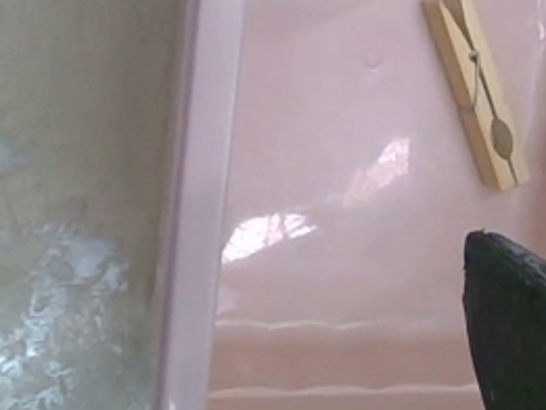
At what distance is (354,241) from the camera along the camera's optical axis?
39.5 centimetres

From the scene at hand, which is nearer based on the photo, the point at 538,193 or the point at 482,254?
the point at 482,254

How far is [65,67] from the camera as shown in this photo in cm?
34.1

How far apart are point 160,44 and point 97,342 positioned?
0.404ft

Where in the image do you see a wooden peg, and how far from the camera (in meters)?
(469,63), 0.387 meters

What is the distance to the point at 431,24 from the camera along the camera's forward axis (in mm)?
381

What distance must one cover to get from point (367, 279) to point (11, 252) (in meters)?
0.151

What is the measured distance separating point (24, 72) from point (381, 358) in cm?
19.6

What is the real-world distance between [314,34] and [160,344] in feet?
0.591

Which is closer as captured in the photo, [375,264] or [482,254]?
[482,254]

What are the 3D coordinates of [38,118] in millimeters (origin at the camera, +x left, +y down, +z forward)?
(90, -34, 343)

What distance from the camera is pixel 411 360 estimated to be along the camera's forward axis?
0.410 meters

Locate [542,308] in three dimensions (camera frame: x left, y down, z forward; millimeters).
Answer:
(-33, 12, 114)

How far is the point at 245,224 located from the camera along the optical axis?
1.242ft

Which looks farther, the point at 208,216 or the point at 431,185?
the point at 431,185

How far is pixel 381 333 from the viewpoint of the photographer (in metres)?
0.411

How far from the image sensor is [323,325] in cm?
40.1

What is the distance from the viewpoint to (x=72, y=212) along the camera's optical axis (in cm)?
35.6
